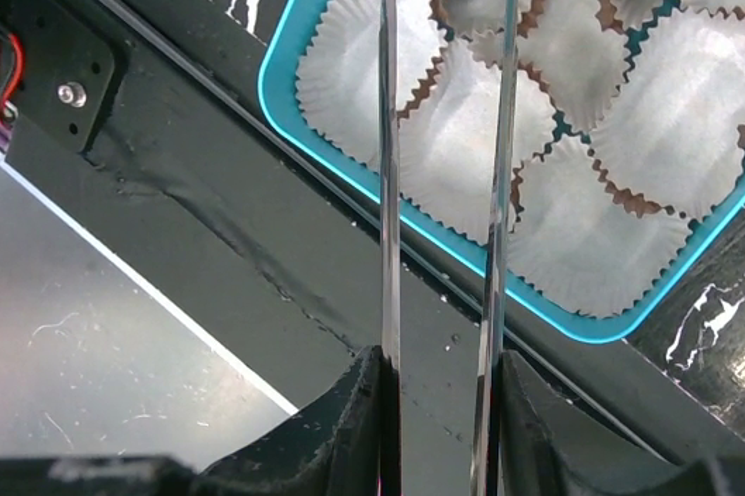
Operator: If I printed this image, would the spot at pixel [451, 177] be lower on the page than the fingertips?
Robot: No.
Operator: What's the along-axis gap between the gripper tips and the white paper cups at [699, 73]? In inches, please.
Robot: Around 4.6 in to go.
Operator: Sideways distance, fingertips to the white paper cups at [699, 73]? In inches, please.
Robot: For the white paper cups at [699, 73]: 3.8 in right.
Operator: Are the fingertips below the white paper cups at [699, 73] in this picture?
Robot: Yes.
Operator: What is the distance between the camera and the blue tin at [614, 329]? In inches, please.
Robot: It's 8.8 in away.
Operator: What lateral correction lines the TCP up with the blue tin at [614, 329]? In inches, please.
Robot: About 2.7 in right.
